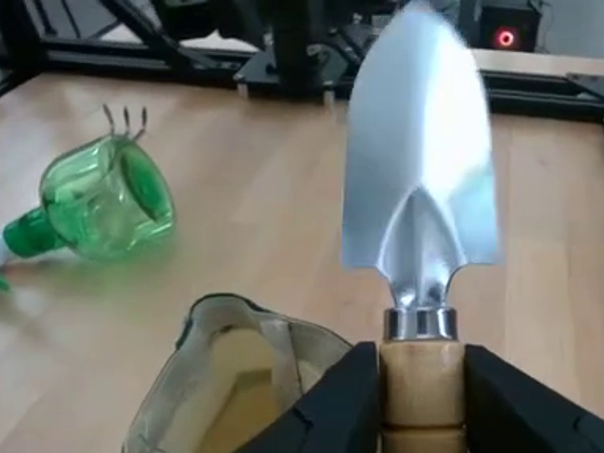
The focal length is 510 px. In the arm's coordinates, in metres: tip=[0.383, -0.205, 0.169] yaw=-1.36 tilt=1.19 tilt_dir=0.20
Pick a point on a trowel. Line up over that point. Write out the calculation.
Trowel: at (417, 205)
Going straight down, the gripper lands at: (425, 368)
Offset right in the image ~ -0.002 m
Offset up in the image ~ 0.023 m
Image right, in the arm's axes = (cos(yaw), sin(yaw)) = (cos(-1.36), sin(-1.36)) = (0.209, -0.978)
Image up, in the arm's axes = (-sin(yaw), cos(yaw)) = (0.978, 0.209)
Move = offset right * image right + offset up * image up = -0.002 * (0.209, -0.978) + 0.023 * (0.978, 0.209) = (0.022, 0.007) m
Target = tip + move = (0.383, -0.205) + (0.022, 0.007) = (0.405, -0.198) m
Distance to move = sqrt(0.022**2 + 0.007**2) = 0.023 m
Lined up to begin with (within 0.02 m)? 0.023 >= 0.02, so no
